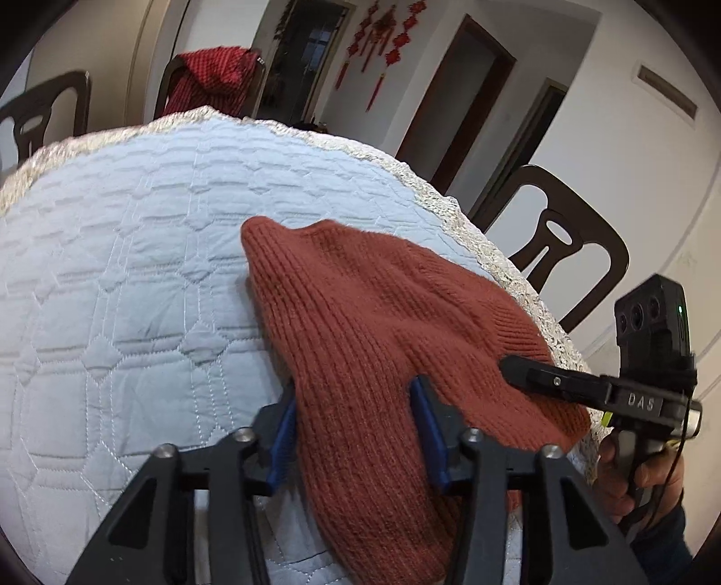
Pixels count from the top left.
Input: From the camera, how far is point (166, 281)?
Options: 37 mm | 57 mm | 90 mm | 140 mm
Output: 140 mm
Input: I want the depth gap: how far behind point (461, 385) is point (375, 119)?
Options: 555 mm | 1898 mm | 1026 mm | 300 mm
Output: 1898 mm
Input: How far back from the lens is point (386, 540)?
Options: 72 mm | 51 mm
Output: 72 mm
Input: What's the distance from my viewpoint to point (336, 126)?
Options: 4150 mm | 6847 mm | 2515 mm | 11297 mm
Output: 2515 mm
